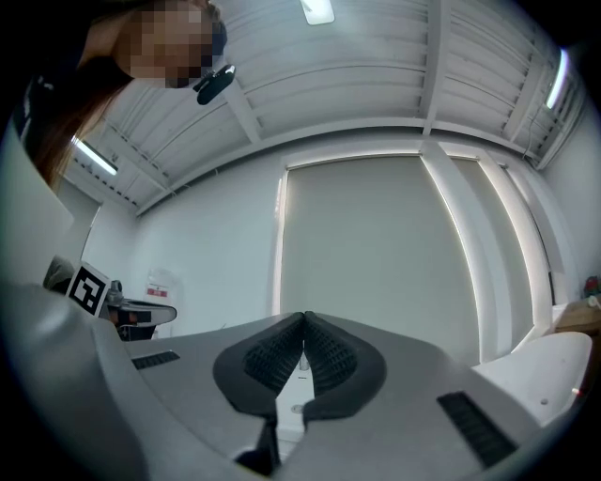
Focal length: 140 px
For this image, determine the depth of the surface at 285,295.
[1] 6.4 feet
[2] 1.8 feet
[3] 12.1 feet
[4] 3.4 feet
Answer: [4] 3.4 feet
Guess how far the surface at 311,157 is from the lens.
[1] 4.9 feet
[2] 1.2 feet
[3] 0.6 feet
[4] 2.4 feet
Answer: [1] 4.9 feet
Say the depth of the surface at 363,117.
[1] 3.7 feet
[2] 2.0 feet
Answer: [1] 3.7 feet
